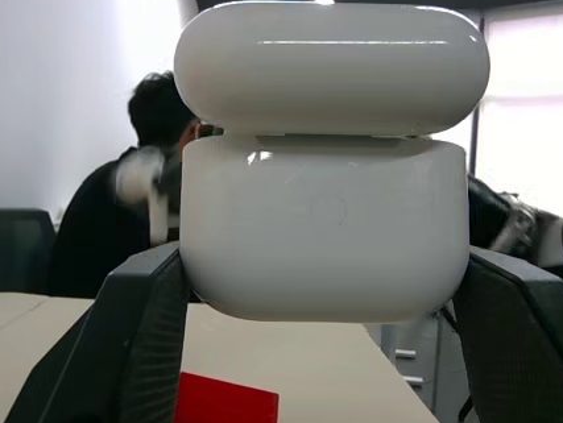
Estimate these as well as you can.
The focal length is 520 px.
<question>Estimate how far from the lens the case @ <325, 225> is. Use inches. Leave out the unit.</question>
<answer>3.4</answer>
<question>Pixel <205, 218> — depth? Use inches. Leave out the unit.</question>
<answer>3.5</answer>
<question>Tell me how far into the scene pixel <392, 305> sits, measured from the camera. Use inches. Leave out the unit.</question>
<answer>3.4</answer>
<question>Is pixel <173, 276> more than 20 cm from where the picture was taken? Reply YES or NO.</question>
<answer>NO</answer>
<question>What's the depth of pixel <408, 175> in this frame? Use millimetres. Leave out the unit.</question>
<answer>88</answer>
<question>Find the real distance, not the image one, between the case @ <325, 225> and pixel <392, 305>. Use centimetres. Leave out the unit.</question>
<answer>1.7</answer>
